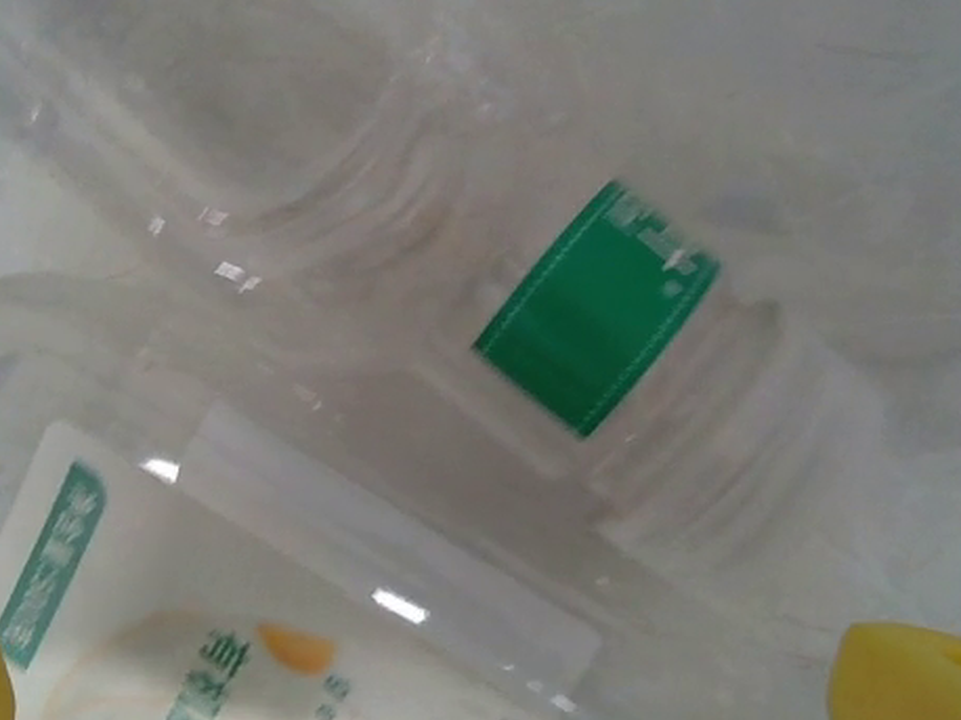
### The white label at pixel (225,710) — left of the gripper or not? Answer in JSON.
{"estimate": true}

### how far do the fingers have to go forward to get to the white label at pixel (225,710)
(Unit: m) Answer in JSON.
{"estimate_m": 0.007}

